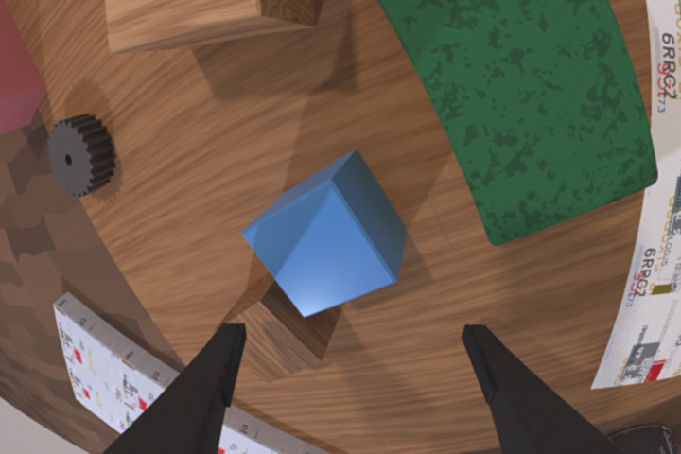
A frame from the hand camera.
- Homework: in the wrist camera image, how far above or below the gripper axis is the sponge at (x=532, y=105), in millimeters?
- 76 mm up
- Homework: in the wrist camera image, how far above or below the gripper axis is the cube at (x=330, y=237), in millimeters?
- 33 mm up
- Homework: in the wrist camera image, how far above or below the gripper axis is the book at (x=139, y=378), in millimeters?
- 113 mm down
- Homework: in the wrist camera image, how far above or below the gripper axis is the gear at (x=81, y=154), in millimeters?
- 49 mm up
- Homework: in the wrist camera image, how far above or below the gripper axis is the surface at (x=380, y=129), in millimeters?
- 59 mm up
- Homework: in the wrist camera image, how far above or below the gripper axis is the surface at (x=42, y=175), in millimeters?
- 29 mm up
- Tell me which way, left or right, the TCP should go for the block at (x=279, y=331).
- left
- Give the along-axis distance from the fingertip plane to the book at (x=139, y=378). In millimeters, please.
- ~62 mm
